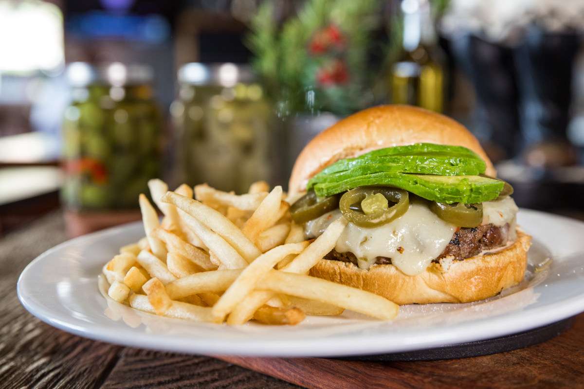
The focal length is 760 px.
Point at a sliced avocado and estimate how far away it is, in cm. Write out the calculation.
Position in the image: (424, 186)
Edges: (316, 184), (501, 187)
Apparent size = sqrt((501 - 316)**2 + (187 - 184)**2) = 185 px
Physical size ~ 8.9 cm
Distance = focal length * physical size / apparent size = 760 * 8.9 / 185 = 36.6 cm
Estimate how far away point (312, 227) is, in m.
0.393
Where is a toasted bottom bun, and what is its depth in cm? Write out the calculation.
Position in the image: (434, 277)
Edges: (310, 274), (523, 272)
Apparent size = sqrt((523 - 310)**2 + (274 - 272)**2) = 213 px
Physical size ~ 10.5 cm
Distance = focal length * physical size / apparent size = 760 * 10.5 / 213 = 37.5 cm
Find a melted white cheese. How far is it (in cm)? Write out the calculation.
Position in the image: (408, 236)
Edges: (306, 236), (513, 221)
Apparent size = sqrt((513 - 306)**2 + (236 - 221)**2) = 208 px
Physical size ~ 10.1 cm
Distance = focal length * physical size / apparent size = 760 * 10.1 / 208 = 36.9 cm
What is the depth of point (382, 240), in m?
0.368
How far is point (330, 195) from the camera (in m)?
0.395
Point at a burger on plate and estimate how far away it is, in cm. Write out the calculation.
Position in the image: (410, 208)
Edges: (304, 148), (523, 274)
Apparent size = sqrt((523 - 304)**2 + (274 - 148)**2) = 253 px
Physical size ~ 12.5 cm
Distance = focal length * physical size / apparent size = 760 * 12.5 / 253 = 37.5 cm
